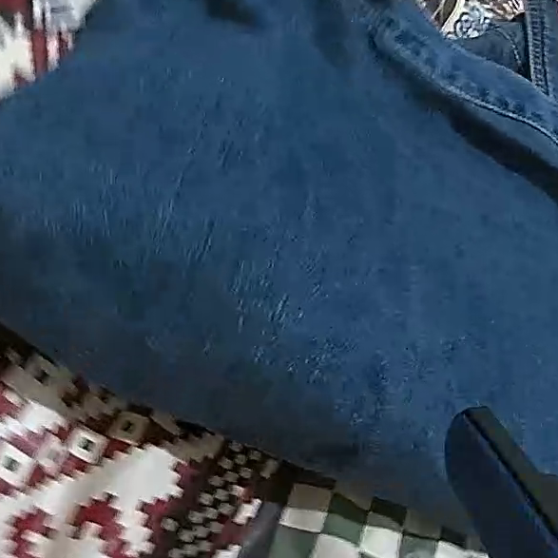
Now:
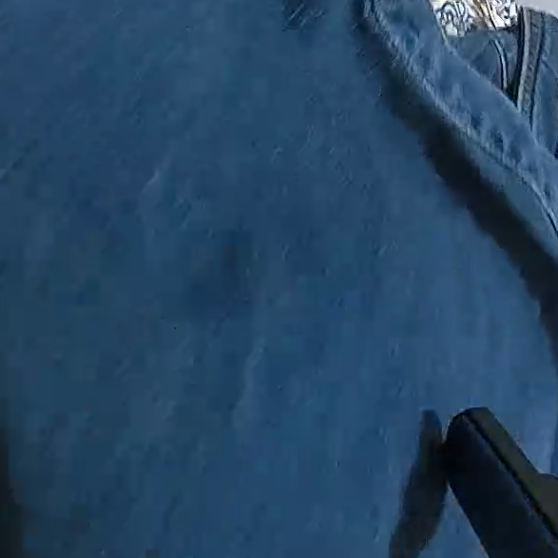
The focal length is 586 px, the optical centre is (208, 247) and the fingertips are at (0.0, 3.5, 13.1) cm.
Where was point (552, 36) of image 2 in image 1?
[550, 14]
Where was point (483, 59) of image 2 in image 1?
[495, 48]
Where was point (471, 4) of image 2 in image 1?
[489, 7]
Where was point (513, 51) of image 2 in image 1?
[519, 35]
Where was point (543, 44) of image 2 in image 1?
[543, 22]
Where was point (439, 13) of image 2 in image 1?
[457, 24]
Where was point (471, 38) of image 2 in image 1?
[484, 35]
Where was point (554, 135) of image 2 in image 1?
out of view
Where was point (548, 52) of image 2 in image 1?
[550, 28]
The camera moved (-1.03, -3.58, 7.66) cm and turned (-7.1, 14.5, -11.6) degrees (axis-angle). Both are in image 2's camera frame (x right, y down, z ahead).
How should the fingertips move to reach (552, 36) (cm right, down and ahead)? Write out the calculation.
Same point in image 1: (550, 14)
Lens distortion: too large to triangulate
Depth by eye ≈ 23.7 cm
Right of the camera ≈ 16.9 cm
Down from the camera ≈ -10.3 cm
From the fingertips = (right, down, depth) - fingertips = (16.9, -10.3, 23.7) - (0.0, 3.5, 13.1) = (16.9, -13.8, 10.6) cm
Between the fingers? no
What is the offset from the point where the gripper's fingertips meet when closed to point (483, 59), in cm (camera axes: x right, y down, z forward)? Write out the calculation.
Same point in image 1: (495, 48)
Lens distortion: too large to triangulate
Depth by eye ≈ 22.0 cm
Right of the camera ≈ 11.7 cm
Down from the camera ≈ -8.0 cm
From the fingertips = (right, down, depth) - fingertips = (11.7, -8.0, 22.0) - (0.0, 3.5, 13.1) = (11.7, -11.5, 8.9) cm
Between the fingers? no
